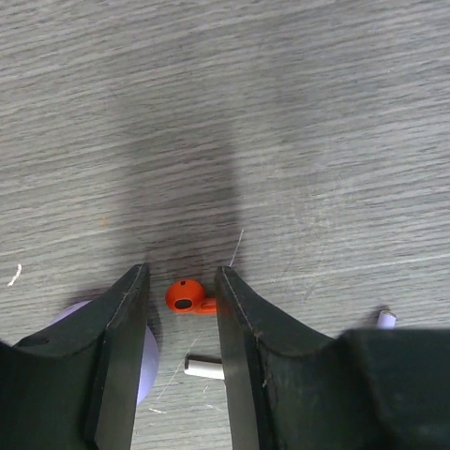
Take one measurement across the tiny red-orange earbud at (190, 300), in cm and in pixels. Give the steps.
Physical span ≈ 1.3 cm
Edges: (190, 279), (190, 312)
Span in the image = 312 − 279 = 33 px
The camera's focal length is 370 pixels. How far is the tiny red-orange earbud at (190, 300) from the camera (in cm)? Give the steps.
Distance from the camera = focal length × physical span ÷ span in the image = 370 × 1.3 ÷ 33 = 14.6 cm
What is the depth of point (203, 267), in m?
0.150
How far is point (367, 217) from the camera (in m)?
0.140
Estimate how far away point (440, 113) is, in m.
0.129
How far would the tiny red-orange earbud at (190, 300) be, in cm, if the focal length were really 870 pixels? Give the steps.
Distance from the camera = focal length × physical span ÷ span in the image = 870 × 1.3 ÷ 33 = 34.3 cm
